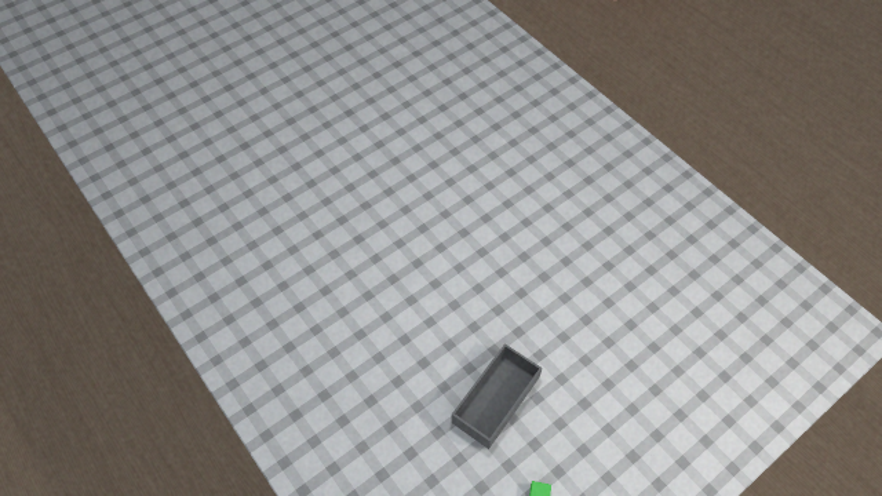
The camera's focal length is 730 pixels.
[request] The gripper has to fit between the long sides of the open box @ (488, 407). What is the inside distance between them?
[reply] 6.2 cm
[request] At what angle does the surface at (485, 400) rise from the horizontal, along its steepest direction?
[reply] 0 deg
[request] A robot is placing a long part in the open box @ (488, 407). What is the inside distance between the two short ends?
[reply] 13.4 cm
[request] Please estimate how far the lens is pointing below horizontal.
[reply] 58 deg
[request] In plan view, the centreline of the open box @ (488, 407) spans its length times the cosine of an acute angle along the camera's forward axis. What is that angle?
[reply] 36 deg
